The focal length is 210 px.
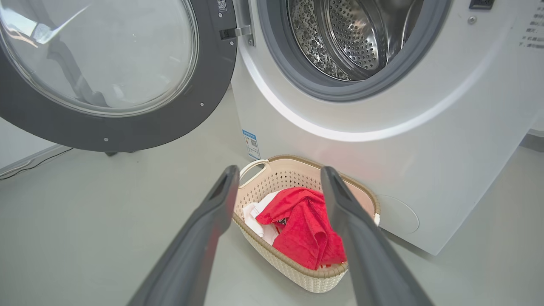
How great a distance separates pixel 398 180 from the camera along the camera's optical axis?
15.85 inches

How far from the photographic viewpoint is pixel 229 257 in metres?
0.520

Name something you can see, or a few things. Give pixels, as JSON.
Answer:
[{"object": "perforated steel drum", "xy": [352, 38]}]

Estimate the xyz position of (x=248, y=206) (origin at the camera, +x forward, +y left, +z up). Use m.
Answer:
(0.534, 0.058, -0.092)

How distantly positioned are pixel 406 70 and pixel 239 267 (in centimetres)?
51.0

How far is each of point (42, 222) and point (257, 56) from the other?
2.944 feet

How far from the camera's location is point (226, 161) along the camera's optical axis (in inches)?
32.43

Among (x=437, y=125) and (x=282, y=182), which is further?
(x=282, y=182)

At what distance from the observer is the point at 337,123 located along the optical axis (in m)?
0.439

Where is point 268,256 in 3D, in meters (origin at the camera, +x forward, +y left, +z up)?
(0.416, 0.005, -0.170)

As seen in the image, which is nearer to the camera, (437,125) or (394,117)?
(437,125)

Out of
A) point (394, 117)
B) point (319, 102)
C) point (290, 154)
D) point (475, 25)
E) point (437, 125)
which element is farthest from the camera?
point (290, 154)

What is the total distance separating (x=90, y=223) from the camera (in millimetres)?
657

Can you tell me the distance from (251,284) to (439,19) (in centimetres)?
55.8

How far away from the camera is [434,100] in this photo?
30.5 cm

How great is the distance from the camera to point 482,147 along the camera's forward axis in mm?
285

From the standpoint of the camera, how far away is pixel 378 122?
38.4 cm

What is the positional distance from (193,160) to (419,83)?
782mm
